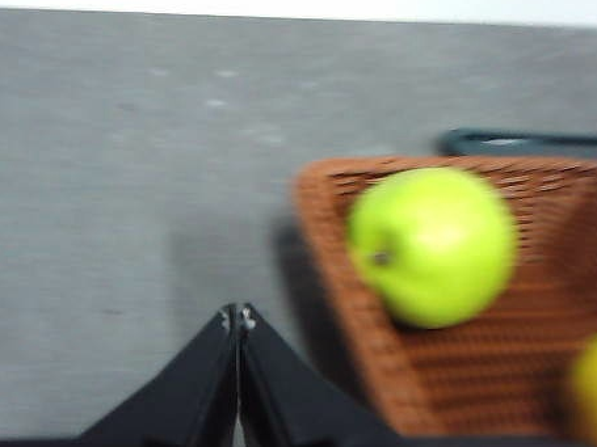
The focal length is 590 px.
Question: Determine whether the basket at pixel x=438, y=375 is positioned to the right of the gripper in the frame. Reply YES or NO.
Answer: YES

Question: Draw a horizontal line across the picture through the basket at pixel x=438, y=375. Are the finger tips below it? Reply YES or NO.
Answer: NO

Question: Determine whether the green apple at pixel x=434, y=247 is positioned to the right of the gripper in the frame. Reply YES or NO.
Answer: YES

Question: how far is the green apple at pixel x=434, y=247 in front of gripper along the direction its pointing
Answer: 11 centimeters

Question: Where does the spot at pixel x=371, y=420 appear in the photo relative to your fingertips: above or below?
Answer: below

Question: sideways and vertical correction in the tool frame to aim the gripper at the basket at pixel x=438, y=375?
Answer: 9 centimeters right, 9 centimeters down

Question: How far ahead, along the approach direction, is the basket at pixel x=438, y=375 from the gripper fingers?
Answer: 10 centimeters

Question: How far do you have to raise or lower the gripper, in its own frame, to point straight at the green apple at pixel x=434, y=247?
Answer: 3 centimeters down

